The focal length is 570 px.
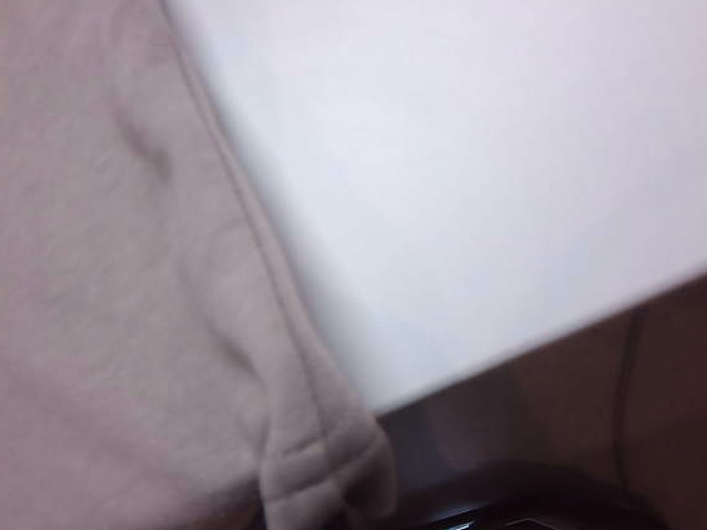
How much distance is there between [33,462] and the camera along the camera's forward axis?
12.7 cm

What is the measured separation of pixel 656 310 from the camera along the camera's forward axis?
0.774 m

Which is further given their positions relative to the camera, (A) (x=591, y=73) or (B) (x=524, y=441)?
(B) (x=524, y=441)

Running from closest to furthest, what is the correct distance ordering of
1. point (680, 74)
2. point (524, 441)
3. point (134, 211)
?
1. point (680, 74)
2. point (134, 211)
3. point (524, 441)

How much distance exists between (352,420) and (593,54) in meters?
0.063

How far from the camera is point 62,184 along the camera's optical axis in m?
0.126

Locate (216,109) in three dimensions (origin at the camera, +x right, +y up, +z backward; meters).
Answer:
(-0.025, 0.029, -0.106)

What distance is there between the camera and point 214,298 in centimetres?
10.2

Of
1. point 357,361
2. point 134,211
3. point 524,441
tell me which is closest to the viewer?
point 357,361

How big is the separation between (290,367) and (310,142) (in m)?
0.038

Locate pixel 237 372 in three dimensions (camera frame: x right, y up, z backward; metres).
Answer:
(-0.021, -0.020, -0.104)

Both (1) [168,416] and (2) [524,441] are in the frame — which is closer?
(1) [168,416]

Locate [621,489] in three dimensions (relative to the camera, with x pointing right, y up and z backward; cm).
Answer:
(37.3, -31.3, -79.7)

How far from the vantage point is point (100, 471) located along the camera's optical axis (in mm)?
117

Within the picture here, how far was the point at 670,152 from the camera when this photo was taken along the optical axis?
2.88 inches

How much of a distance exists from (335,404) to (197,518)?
4.2cm

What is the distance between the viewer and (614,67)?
0.076m

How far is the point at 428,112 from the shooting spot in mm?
87

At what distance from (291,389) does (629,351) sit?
2.645ft

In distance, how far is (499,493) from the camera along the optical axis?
868 mm

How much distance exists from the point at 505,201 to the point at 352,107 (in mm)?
30

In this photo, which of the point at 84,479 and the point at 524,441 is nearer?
the point at 84,479

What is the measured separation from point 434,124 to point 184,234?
0.168 ft
